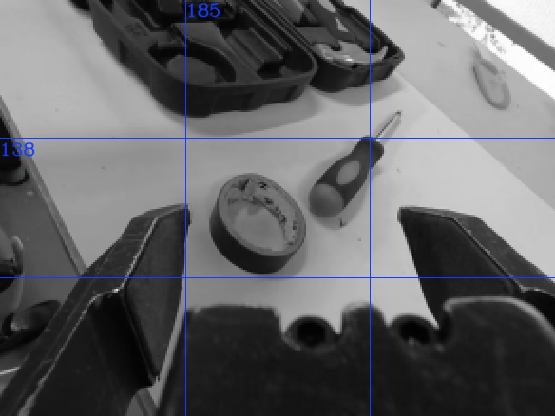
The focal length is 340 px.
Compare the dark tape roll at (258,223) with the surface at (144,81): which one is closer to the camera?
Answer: The dark tape roll at (258,223).
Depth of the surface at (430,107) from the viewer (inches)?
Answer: 15.3 inches.
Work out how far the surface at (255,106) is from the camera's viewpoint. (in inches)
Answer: 10.1 inches.
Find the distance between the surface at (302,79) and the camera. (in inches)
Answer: 10.4 inches.
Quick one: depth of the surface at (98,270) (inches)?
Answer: 2.4 inches.
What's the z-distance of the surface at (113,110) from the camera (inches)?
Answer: 8.3 inches.
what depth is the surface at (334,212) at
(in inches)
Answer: 8.6 inches.
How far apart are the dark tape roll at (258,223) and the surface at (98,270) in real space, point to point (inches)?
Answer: 5.4 inches.
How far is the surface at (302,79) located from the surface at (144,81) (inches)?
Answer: 4.6 inches.
